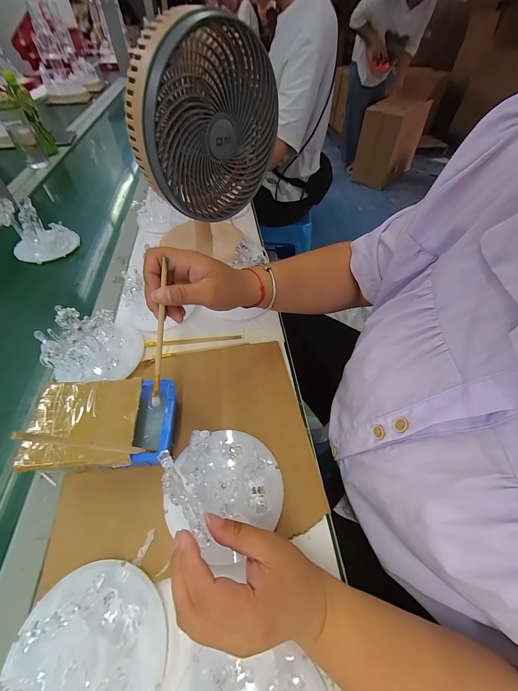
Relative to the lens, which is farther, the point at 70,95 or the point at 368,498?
the point at 70,95

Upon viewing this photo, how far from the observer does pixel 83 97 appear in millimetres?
1623

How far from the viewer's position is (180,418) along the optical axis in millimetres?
349

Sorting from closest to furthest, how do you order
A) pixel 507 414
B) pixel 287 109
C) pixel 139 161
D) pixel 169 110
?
pixel 507 414 → pixel 169 110 → pixel 139 161 → pixel 287 109

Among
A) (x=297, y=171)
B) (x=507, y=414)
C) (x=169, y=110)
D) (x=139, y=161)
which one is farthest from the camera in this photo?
(x=297, y=171)

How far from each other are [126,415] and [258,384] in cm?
17.7

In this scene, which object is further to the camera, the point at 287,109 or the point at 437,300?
the point at 287,109

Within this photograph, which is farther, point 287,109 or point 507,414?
point 287,109

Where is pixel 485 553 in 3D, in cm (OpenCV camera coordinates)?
(13.9, 12.8, 16.3)

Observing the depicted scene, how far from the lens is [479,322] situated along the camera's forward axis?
198mm

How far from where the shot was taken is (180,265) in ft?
0.86

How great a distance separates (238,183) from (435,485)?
476mm

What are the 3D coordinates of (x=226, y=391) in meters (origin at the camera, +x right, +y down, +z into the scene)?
(-0.048, 0.066, 0.375)

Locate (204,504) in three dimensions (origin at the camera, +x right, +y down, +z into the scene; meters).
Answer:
(-0.058, 0.168, 0.273)

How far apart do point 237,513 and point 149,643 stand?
12.0 centimetres

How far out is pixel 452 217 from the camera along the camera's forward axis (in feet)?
0.77

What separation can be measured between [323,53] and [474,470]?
0.93m

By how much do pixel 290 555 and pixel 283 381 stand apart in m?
0.21

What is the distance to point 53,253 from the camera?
57.8 centimetres

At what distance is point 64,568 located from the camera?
0.26 metres

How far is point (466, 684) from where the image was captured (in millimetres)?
185

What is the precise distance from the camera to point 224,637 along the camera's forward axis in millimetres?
171

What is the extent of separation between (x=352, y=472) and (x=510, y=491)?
155mm
